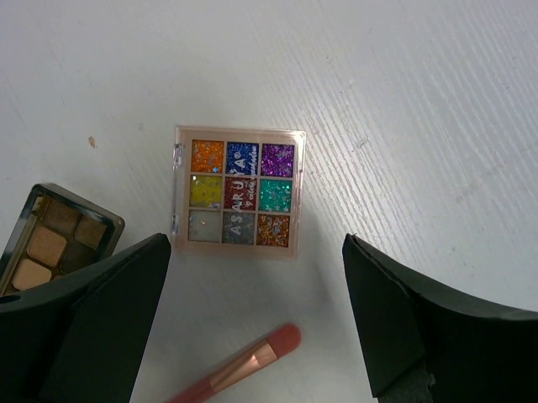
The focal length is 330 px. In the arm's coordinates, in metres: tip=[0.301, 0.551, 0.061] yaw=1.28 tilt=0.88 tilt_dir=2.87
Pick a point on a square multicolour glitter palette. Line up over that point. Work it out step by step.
Square multicolour glitter palette: pixel (238, 176)
Going straight down, the gripper lands at: (259, 235)
Offset right in the image ≈ -0.012 m
Offset up in the image ≈ 0.033 m
Image right, in the arm's axes = (cos(yaw), sin(yaw)) = (cos(1.28), sin(1.28)) = (0.287, 0.958)
Image up, in the arm's axes = (-sin(yaw), cos(yaw)) = (-0.958, 0.287)
Move = offset right × image right + offset up × image up = -0.012 × (0.287, 0.958) + 0.033 × (-0.958, 0.287) = (-0.035, -0.002) m
New position = tip + move = (0.301, 0.551) + (-0.035, -0.002) = (0.266, 0.549) m
Length of the move = √((-0.035)² + (-0.002)²) = 0.035 m
Lined up already (within 0.02 m)? 0.035 ≥ 0.02, so no
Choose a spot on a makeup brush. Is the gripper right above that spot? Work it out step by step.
Makeup brush: pixel (284, 339)
Going straight down, the gripper lands at: (259, 235)
Offset right in the image ≈ 0.014 m
Offset up in the image ≈ -0.060 m
Image right, in the arm's axes = (cos(yaw), sin(yaw)) = (cos(1.28), sin(1.28)) = (0.287, 0.958)
Image up, in the arm's axes = (-sin(yaw), cos(yaw)) = (-0.958, 0.287)
Move = offset right × image right + offset up × image up = 0.014 × (0.287, 0.958) + (-0.060) × (-0.958, 0.287) = (0.061, -0.004) m
New position = tip + move = (0.301, 0.551) + (0.061, -0.004) = (0.362, 0.547) m
Length of the move = √(0.061² + (-0.004)²) = 0.061 m
Lined up (within 0.02 m)? 0.061 ≥ 0.02, so no
